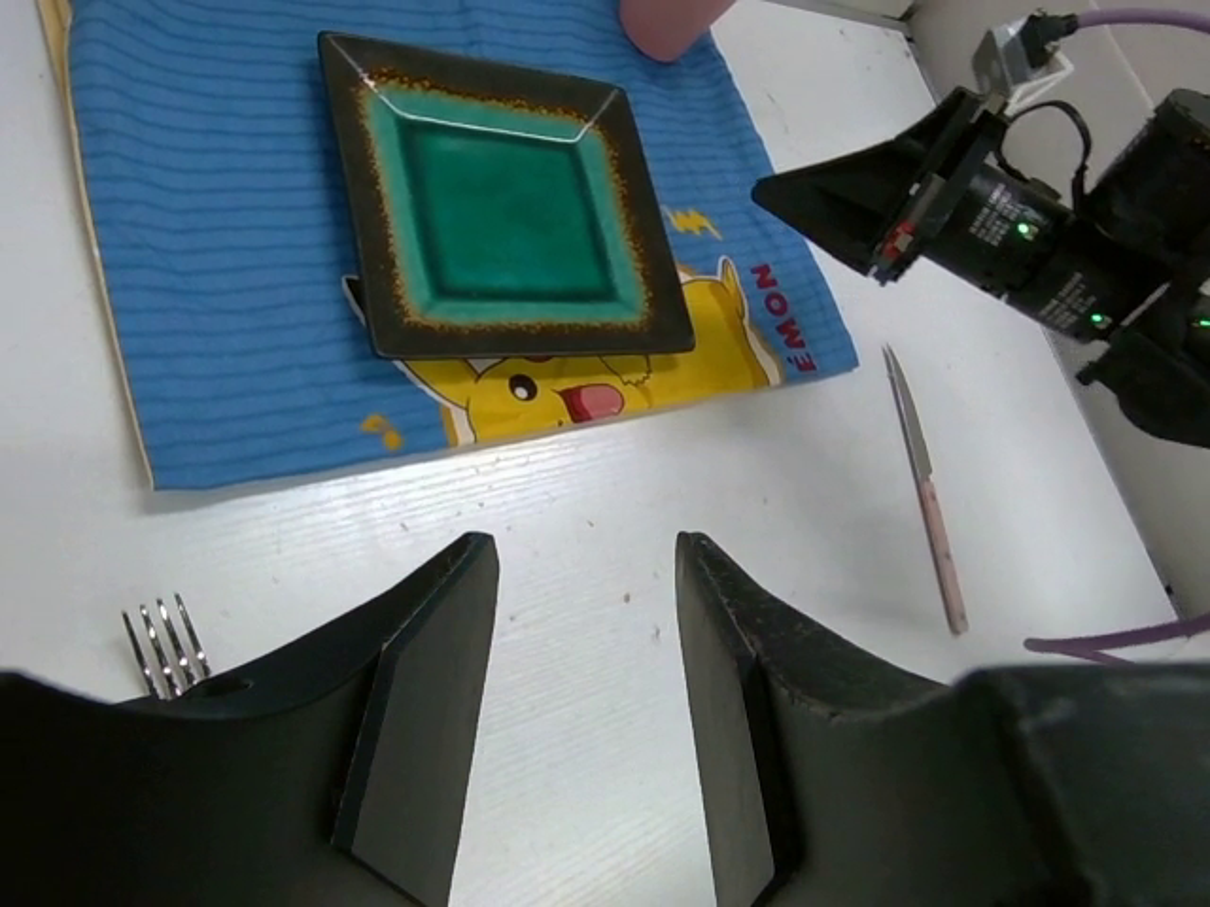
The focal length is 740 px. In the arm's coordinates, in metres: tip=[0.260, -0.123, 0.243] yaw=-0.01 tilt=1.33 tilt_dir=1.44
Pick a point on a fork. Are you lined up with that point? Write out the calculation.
Fork: pixel (182, 669)
Spot straight below the gripper: (368, 678)
Offset right in the picture ≈ -0.076 m
Offset up in the picture ≈ -0.002 m
Picture right, in the arm's axes = (cos(yaw), sin(yaw)) = (cos(-0.01), sin(-0.01)) = (1.000, -0.010)
Picture up, in the arm's axes = (-sin(yaw), cos(yaw)) = (0.010, 1.000)
Move = offset right × picture right + offset up × picture up = -0.076 × (1.000, -0.010) + (-0.002) × (0.010, 1.000) = (-0.076, -0.001) m
Goal = tip + move = (0.260, -0.123) + (-0.076, -0.001) = (0.184, -0.124) m
Length of the move = √((-0.076)² + (-0.001)²) = 0.076 m
Lined up (within 0.02 m)? 0.076 ≥ 0.02, so no
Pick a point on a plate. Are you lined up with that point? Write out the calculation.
Plate: pixel (511, 225)
Spot straight below the gripper: (368, 678)
Offset right in the picture ≈ 0.048 m
Offset up in the picture ≈ 0.268 m
Picture right, in the arm's axes = (cos(yaw), sin(yaw)) = (cos(-0.01), sin(-0.01)) = (1.000, -0.010)
Picture up, in the arm's axes = (-sin(yaw), cos(yaw)) = (0.010, 1.000)
Move = offset right × picture right + offset up × picture up = 0.048 × (1.000, -0.010) + 0.268 × (0.010, 1.000) = (0.051, 0.268) m
Goal = tip + move = (0.260, -0.123) + (0.051, 0.268) = (0.311, 0.145) m
Length of the move = √(0.051² + 0.268²) = 0.273 m
Lined up (within 0.02 m)? 0.273 ≥ 0.02, so no
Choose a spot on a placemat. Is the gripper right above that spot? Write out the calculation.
Placemat: pixel (199, 104)
Spot straight below the gripper: (368, 678)
Offset right in the picture ≈ -0.125 m
Offset up in the picture ≈ 0.280 m
Picture right, in the arm's axes = (cos(yaw), sin(yaw)) = (cos(-0.01), sin(-0.01)) = (1.000, -0.010)
Picture up, in the arm's axes = (-sin(yaw), cos(yaw)) = (0.010, 1.000)
Move = offset right × picture right + offset up × picture up = -0.125 × (1.000, -0.010) + 0.280 × (0.010, 1.000) = (-0.122, 0.281) m
Goal = tip + move = (0.260, -0.123) + (-0.122, 0.281) = (0.138, 0.158) m
Length of the move = √((-0.122)² + 0.281²) = 0.306 m
Lined up (within 0.02 m)? 0.306 ≥ 0.02, so no
